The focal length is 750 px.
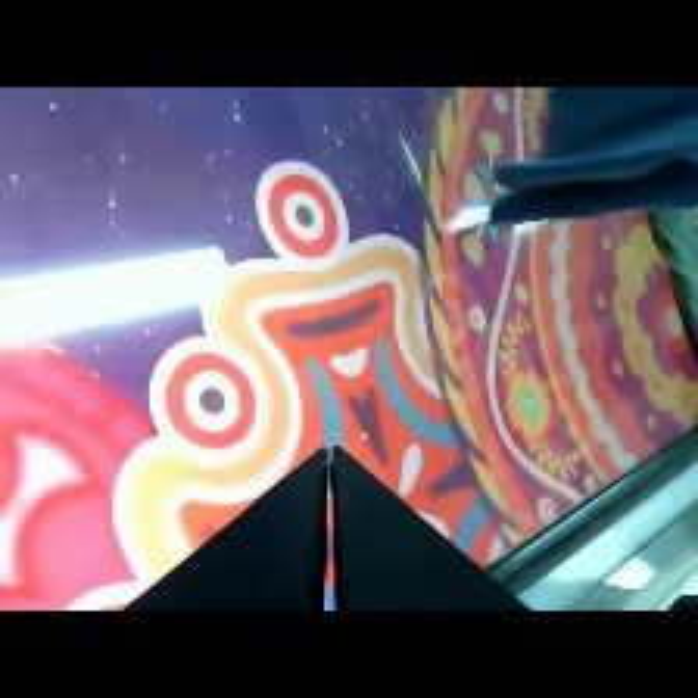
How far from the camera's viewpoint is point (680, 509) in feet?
2.810

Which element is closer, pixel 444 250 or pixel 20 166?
pixel 20 166

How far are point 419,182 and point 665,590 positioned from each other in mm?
501

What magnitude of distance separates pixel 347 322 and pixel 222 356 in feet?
0.402

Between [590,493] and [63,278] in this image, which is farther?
[590,493]

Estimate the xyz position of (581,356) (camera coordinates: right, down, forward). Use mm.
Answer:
(274, -5, 803)

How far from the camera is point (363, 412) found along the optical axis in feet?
2.031

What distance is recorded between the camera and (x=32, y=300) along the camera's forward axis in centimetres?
47.2

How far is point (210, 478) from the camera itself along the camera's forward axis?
1.737ft

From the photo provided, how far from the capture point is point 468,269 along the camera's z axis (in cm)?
72.1

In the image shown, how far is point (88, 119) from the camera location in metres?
0.509

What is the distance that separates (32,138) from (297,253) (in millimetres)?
212

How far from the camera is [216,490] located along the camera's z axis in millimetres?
531

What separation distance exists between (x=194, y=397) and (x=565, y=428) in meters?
0.418

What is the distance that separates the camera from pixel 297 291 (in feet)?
1.958

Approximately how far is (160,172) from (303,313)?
15.3cm

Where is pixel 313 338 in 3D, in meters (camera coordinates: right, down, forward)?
(-0.010, -0.018, 0.600)

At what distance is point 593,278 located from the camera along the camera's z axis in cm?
83.8

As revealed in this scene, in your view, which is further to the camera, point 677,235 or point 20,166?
point 677,235

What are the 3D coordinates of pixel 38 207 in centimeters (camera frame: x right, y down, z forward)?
(-18.4, -9.9, 48.2)

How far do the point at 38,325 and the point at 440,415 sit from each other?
1.161 feet
